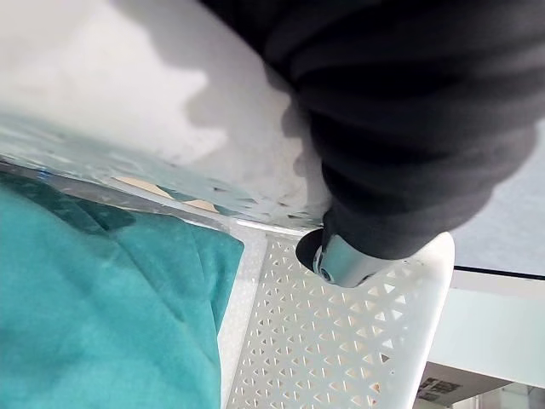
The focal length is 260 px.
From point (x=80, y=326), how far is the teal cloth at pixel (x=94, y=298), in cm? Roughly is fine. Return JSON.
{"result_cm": 1}
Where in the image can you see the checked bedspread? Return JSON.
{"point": null}
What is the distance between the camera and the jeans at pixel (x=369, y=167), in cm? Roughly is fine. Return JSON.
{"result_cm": null}
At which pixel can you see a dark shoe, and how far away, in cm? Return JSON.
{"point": null, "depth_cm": null}
